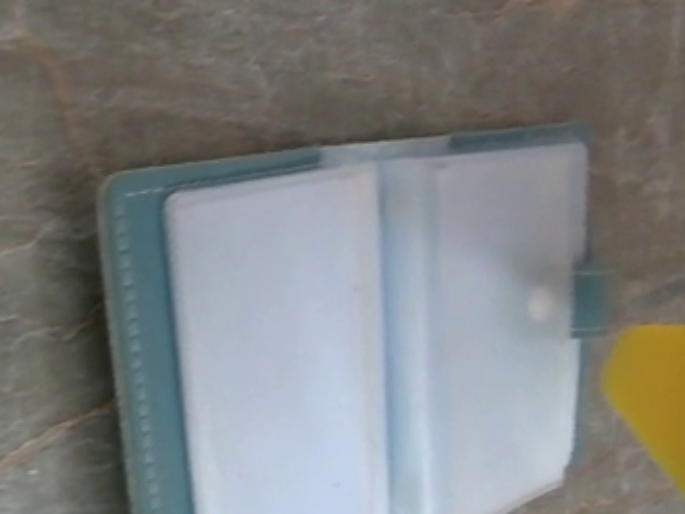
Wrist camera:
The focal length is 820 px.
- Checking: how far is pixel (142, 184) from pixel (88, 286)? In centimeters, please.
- About 2.3 centimeters.
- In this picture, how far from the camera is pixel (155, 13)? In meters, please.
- 0.152 meters from the camera.
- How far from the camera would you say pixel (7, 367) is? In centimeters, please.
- Maybe 14.0 centimeters.
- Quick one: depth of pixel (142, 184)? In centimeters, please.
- About 14.0 centimeters.
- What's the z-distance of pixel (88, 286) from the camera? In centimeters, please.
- Somewhere near 14.8 centimeters.
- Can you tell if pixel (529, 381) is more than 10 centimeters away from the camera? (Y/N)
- Y
